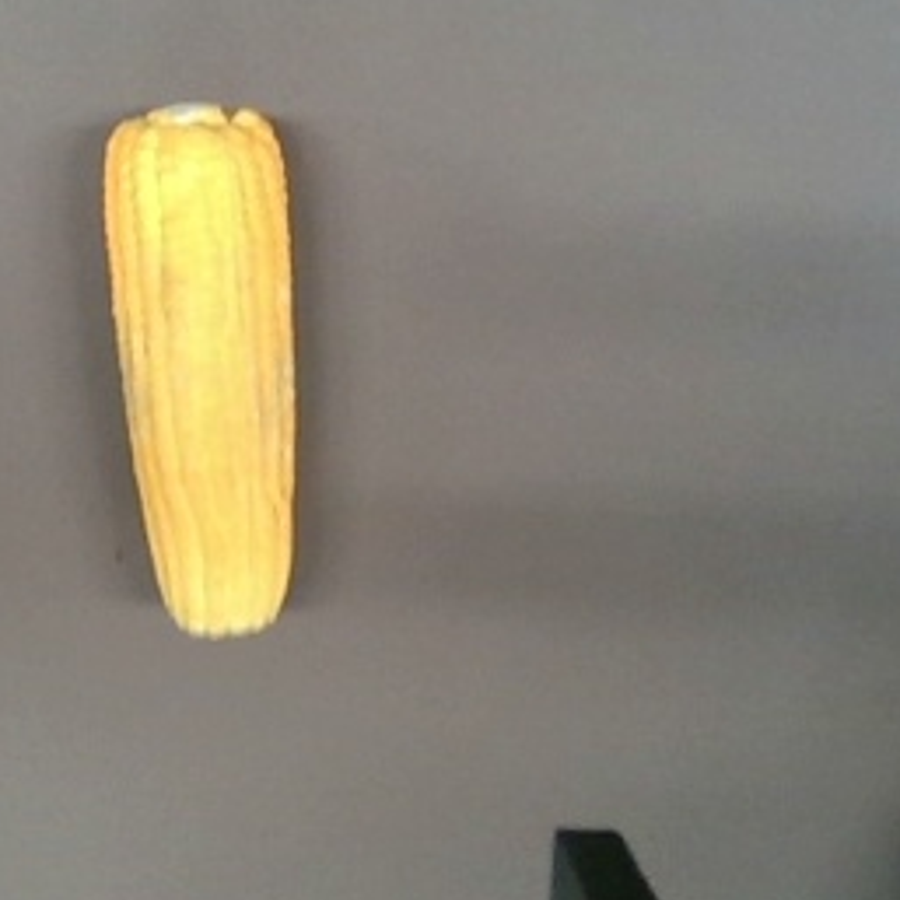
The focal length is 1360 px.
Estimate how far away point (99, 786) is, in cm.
45.5
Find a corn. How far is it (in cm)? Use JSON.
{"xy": [194, 169], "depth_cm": 35.9}
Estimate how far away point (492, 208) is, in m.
0.404
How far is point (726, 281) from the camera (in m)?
0.410
